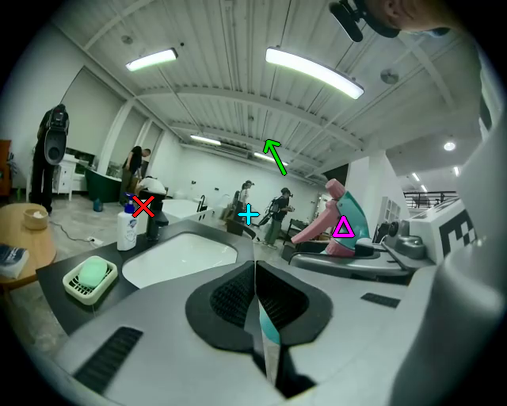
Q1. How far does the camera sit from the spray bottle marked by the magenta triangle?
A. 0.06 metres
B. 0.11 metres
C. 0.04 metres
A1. B

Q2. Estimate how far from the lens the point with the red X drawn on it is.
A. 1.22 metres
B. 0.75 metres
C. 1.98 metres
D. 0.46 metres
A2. A

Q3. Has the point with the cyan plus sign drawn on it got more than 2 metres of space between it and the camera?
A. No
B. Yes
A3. B

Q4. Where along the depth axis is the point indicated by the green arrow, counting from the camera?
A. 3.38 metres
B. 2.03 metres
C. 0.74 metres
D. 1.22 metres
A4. A

